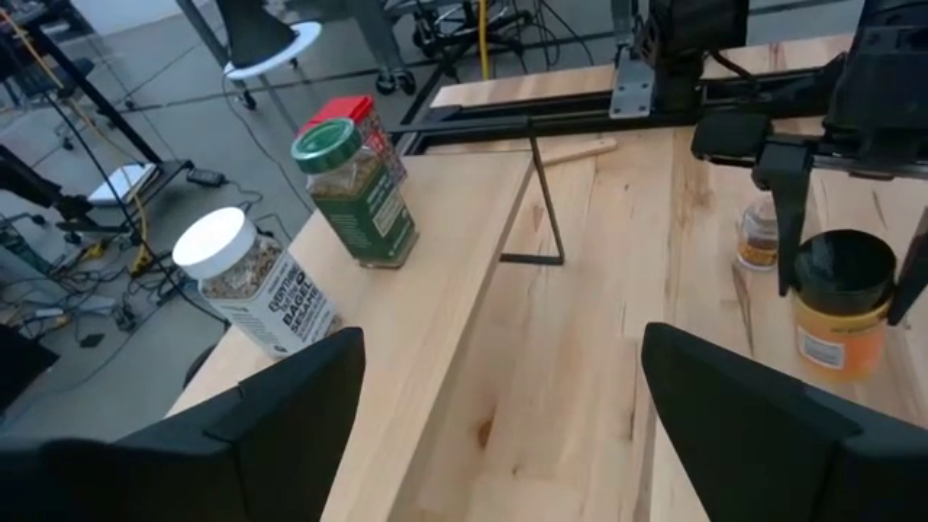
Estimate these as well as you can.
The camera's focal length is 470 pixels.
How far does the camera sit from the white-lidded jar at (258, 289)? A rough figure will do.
That's 27 centimeters.

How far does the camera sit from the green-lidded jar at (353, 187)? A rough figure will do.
That's 30 centimeters.

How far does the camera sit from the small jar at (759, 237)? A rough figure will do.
That's 41 centimeters.

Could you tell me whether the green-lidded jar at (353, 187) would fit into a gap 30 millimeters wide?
no

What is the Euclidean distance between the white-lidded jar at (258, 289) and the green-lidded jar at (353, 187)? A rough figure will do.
9 centimeters

